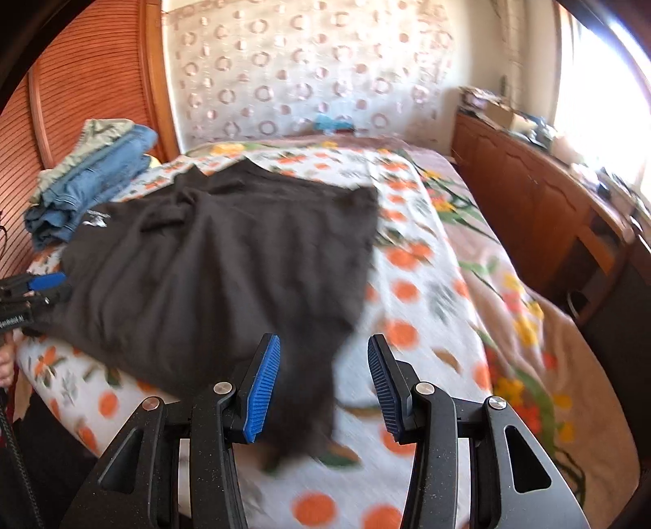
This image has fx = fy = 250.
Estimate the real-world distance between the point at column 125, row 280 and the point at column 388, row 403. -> roughly 9.2 in
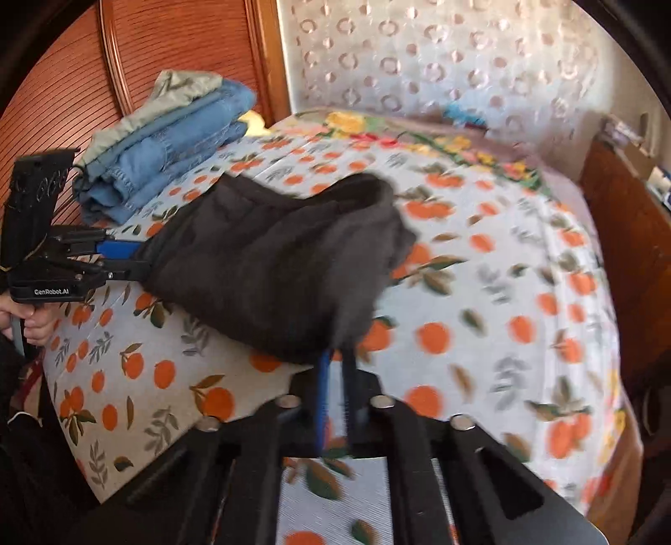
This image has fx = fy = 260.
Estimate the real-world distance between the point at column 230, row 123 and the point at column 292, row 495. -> roughly 15.9 in
